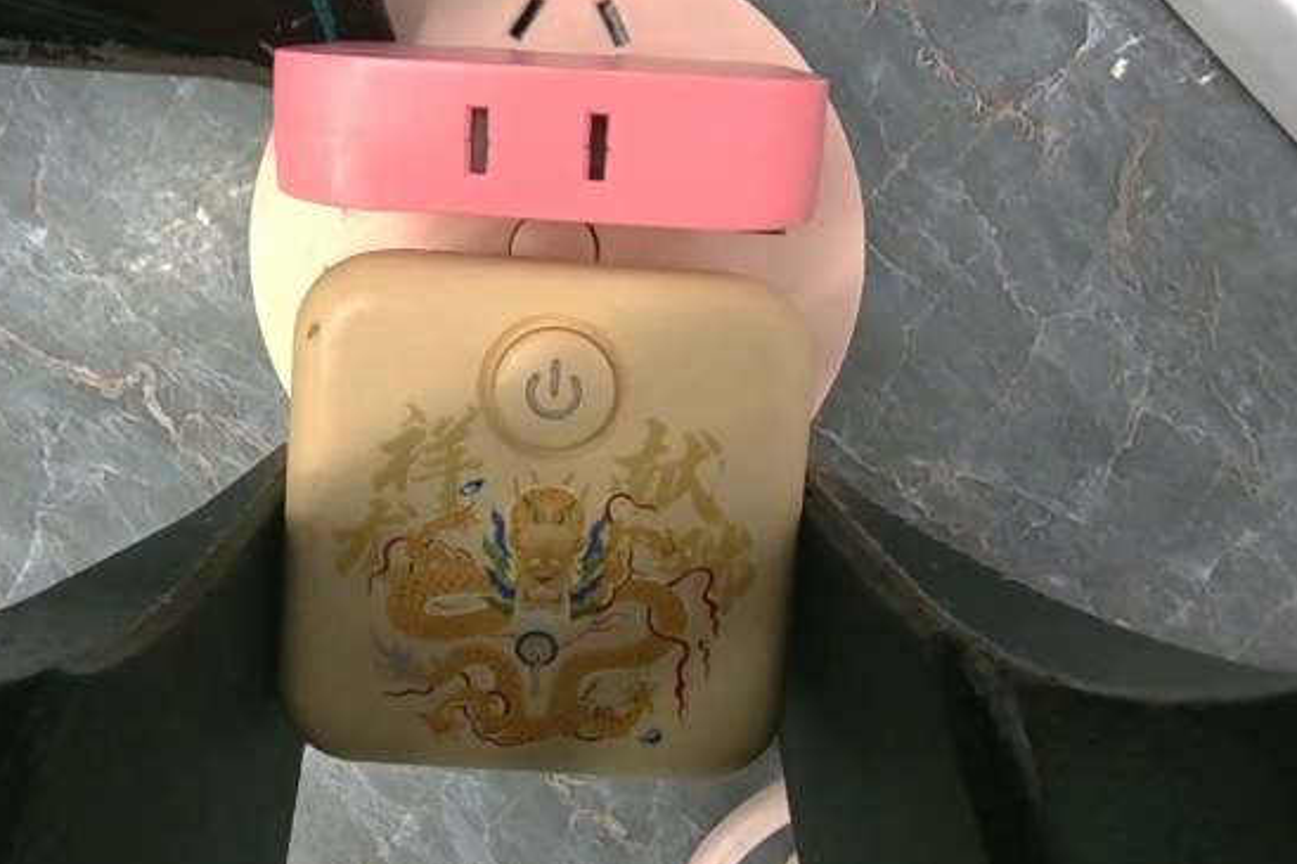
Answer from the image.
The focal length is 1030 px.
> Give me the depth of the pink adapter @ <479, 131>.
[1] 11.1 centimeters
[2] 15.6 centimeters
1
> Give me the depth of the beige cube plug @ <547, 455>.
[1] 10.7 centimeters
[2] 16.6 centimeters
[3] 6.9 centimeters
1
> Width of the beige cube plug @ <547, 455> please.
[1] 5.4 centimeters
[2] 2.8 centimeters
1
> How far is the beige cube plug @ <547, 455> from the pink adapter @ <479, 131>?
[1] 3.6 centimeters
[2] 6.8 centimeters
1
